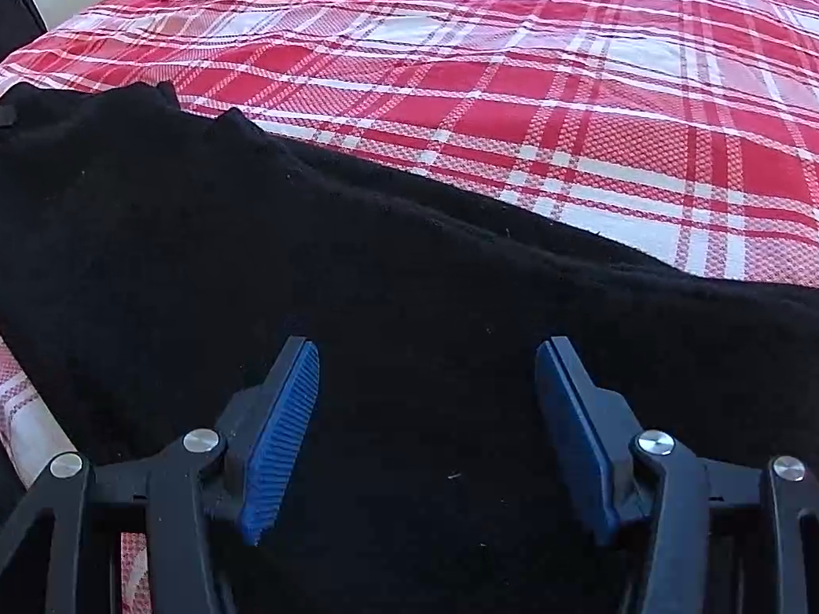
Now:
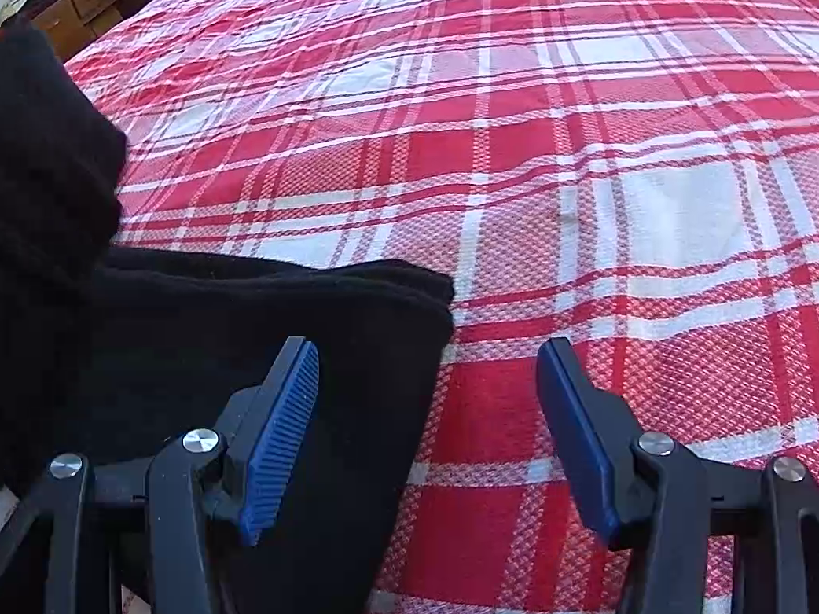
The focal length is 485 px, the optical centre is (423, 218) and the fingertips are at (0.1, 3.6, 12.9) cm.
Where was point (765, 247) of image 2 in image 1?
out of view
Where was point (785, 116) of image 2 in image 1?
out of view
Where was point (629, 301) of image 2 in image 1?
out of view
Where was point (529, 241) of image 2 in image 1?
out of view
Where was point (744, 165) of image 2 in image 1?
out of view
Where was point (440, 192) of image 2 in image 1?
[788, 217]
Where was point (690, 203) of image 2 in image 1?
out of view
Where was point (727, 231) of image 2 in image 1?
out of view
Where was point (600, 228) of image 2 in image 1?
out of view
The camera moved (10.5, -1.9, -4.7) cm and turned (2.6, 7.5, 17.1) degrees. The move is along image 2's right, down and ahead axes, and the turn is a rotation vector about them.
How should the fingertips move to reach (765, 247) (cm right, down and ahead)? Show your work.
Same point in image 1: out of view, so can't triangulate
Depth by eye ~ 12.6 cm
Right of the camera ~ 10.9 cm
Down from the camera ~ 0.9 cm
From the fingertips = (right, down, depth) - fingertips = (10.9, 0.9, 12.6) - (0.1, 3.6, 12.9) = (10.8, -2.7, -0.3) cm
Would the fingertips close on that exact spot? no
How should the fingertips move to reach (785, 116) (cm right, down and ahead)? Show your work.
Same point in image 1: out of view, so can't triangulate
Depth by eye ~ 16.5 cm
Right of the camera ~ 15.8 cm
Down from the camera ~ -4.5 cm
From the fingertips = (right, down, depth) - fingertips = (15.8, -4.5, 16.5) - (0.1, 3.6, 12.9) = (15.7, -8.1, 3.6) cm
Would the fingertips close on that exact spot? no
